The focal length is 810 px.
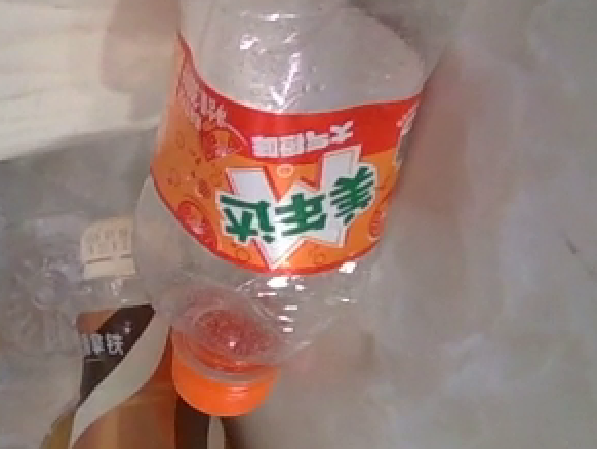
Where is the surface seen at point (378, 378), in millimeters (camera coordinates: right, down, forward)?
(21, 40, 218)

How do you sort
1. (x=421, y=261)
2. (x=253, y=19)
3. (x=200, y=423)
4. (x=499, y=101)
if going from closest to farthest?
1. (x=253, y=19)
2. (x=499, y=101)
3. (x=421, y=261)
4. (x=200, y=423)

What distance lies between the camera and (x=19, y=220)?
27.5 centimetres

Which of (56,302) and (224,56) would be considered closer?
(224,56)

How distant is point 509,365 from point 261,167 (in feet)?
0.24

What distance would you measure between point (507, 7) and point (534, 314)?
0.220ft

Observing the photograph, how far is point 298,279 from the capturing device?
0.18m

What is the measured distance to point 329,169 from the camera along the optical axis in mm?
162

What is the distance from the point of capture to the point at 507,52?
6.71 inches

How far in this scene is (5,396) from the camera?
294 mm

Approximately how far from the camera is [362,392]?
22.4 cm

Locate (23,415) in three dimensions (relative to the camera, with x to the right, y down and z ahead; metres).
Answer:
(-0.096, 0.066, 0.293)

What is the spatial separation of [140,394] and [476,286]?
113mm

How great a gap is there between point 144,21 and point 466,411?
125 mm

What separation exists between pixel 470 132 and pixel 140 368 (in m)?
0.13

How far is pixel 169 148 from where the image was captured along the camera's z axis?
0.589 feet

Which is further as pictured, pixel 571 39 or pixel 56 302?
pixel 56 302

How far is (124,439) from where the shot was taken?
245mm

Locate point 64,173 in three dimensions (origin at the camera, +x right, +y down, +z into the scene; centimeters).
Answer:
(-8.5, -1.9, 29.6)

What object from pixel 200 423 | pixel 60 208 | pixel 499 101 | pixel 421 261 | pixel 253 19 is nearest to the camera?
pixel 253 19

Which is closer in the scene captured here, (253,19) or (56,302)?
(253,19)

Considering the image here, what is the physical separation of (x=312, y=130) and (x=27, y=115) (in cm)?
9.3

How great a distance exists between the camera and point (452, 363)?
0.20 metres
